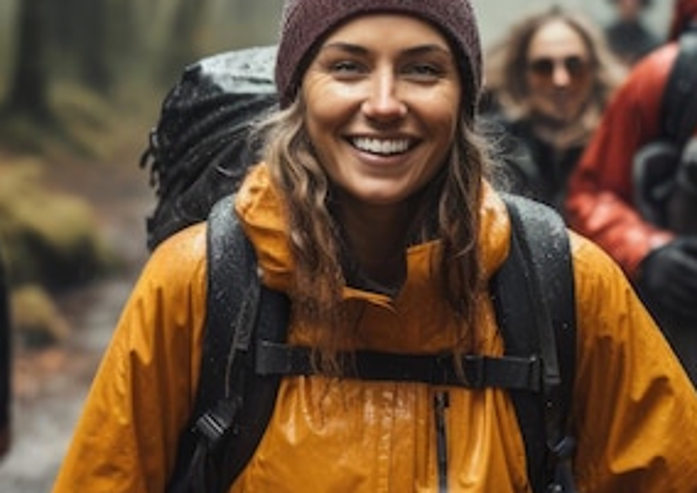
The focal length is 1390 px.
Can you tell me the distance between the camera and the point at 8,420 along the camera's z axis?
15.8 feet

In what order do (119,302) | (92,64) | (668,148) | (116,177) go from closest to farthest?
1. (668,148)
2. (119,302)
3. (116,177)
4. (92,64)

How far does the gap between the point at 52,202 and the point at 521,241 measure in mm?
11053

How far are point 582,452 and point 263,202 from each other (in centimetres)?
74

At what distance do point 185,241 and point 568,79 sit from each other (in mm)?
3568

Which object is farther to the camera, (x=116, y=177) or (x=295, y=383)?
(x=116, y=177)

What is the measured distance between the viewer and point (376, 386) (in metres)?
2.30

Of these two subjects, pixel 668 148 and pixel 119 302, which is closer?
pixel 668 148

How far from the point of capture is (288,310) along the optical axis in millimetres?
2361

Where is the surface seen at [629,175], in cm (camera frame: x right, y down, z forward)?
(94, -24, 460)

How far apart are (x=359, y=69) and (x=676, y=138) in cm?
232

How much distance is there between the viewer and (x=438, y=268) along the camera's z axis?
2.32 metres

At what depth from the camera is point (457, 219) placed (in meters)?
2.35

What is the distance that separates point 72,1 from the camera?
2561 cm

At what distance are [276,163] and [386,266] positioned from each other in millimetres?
299

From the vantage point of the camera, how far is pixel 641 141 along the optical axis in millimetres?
4561

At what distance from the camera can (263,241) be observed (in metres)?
2.32

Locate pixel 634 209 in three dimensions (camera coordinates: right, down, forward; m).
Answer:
(0.95, -0.12, 4.58)

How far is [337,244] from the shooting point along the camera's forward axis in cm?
237

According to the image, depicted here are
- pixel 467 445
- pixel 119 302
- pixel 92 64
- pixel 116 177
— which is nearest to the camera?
pixel 467 445

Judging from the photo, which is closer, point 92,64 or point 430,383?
point 430,383

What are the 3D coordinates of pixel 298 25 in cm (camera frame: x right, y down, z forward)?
(-9, -39, 248)

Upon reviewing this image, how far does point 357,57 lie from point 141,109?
2317cm
